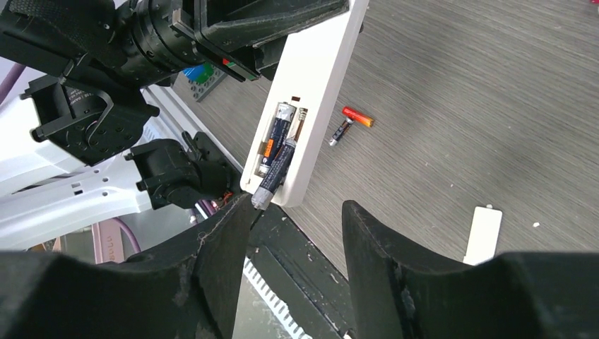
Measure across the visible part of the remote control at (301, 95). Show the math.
True size ≈ 4.0 cm
Opposite edges: (271, 85), (334, 106)
Size in pixels = √((334 − 271)² + (106 − 85)²) = 66 px
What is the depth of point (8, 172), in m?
0.250
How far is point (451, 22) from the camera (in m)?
0.329
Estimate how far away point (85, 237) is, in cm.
75.0
